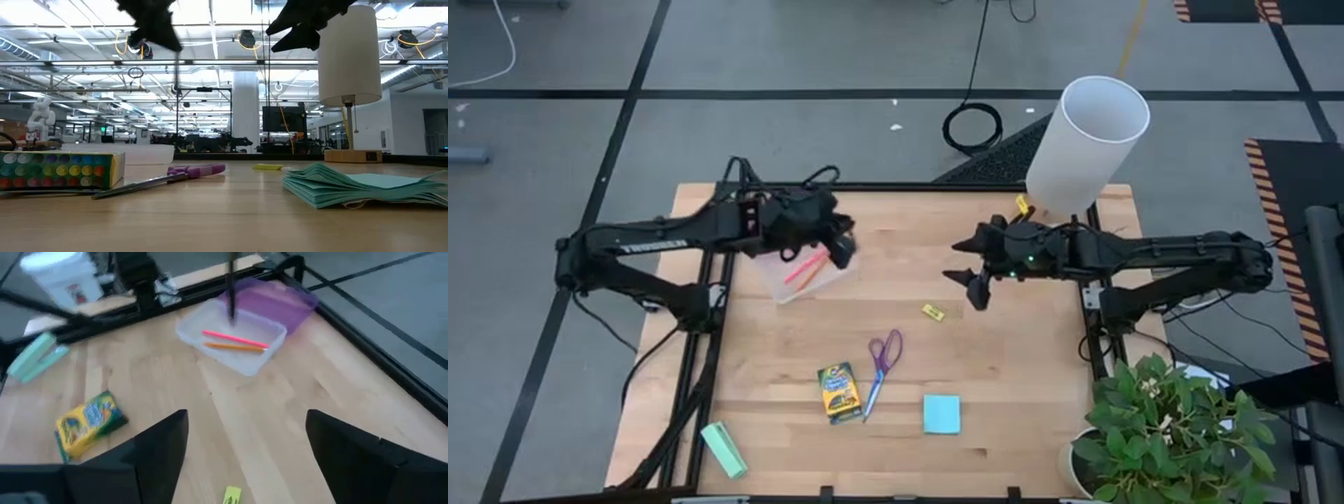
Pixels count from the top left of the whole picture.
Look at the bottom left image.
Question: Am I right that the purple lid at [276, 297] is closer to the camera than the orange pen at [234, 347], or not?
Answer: No

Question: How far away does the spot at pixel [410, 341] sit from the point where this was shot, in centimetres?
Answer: About 153.1 centimetres

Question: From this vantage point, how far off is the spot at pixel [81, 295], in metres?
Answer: About 1.877 metres

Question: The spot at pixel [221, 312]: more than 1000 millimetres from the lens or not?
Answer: No

